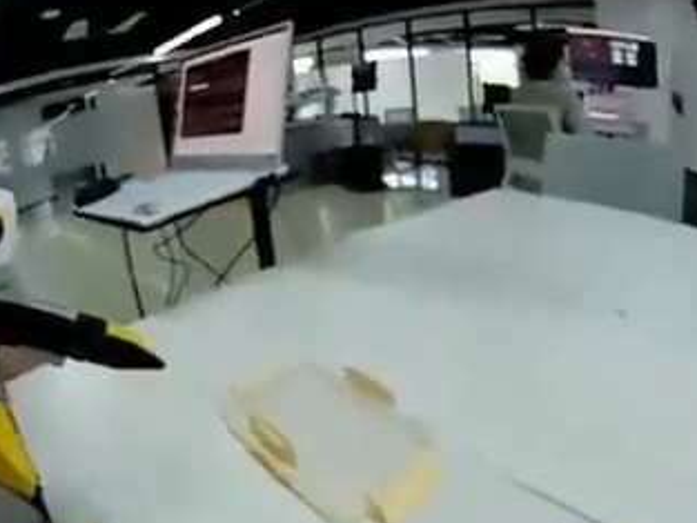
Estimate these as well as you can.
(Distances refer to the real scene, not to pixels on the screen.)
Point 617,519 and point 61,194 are 555 centimeters apart.
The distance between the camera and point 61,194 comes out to 455 centimeters.
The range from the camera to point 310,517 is 28 centimeters.
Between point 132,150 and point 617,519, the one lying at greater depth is point 132,150.
